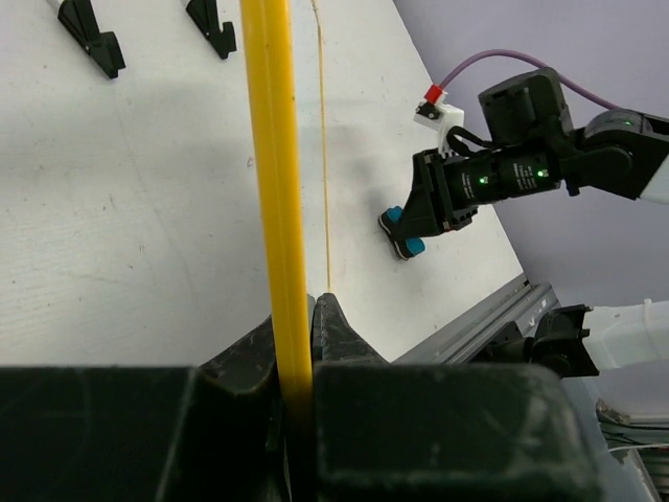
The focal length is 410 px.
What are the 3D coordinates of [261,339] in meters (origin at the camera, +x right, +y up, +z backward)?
(-0.016, -0.020, -0.099)

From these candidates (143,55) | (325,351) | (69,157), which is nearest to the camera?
(325,351)

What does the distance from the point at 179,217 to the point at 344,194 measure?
8.96 inches

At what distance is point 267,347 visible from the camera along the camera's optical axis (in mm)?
93

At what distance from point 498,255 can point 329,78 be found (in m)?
0.419

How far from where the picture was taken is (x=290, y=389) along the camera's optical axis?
7.9 centimetres

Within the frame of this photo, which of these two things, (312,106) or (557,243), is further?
(557,243)

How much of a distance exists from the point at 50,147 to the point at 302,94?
32.2cm

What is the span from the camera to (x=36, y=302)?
0.970 feet

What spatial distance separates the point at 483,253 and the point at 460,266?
84 millimetres

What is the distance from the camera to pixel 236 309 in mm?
391

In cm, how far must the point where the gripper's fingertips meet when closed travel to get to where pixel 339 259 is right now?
34.5

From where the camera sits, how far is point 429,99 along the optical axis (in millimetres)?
468

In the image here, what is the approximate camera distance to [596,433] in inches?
28.42

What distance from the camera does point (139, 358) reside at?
1.066 feet

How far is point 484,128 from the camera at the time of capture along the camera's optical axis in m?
0.805

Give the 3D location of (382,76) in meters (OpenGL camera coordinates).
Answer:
(0.095, 0.305, -0.700)

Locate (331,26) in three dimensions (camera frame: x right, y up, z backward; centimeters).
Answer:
(0.9, 36.9, -65.9)

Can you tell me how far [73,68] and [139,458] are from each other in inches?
17.50

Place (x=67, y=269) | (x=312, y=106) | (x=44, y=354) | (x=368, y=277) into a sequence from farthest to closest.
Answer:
(x=312, y=106) > (x=368, y=277) > (x=67, y=269) > (x=44, y=354)

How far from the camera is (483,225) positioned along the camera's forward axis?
735 millimetres

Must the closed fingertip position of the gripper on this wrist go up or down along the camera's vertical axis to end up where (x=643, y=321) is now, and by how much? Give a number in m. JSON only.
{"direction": "down", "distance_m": 0.057}

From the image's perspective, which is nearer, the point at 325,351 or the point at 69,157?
the point at 325,351

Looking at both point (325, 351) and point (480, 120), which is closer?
point (325, 351)

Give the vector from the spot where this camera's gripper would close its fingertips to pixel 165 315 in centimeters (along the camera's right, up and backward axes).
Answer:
(-13.2, -3.5, -19.9)

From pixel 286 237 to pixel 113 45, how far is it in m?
0.400

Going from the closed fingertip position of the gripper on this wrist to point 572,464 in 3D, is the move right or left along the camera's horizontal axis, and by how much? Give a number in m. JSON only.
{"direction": "right", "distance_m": 0.024}
